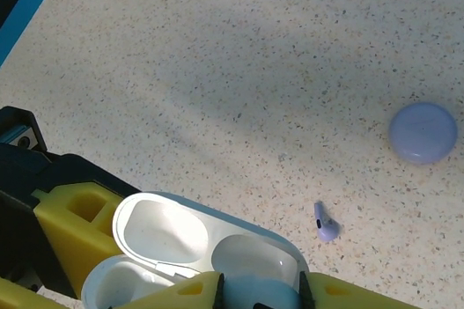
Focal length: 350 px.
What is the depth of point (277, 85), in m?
0.337
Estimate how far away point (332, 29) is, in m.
0.331
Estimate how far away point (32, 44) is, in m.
0.492
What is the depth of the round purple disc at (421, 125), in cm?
28.0
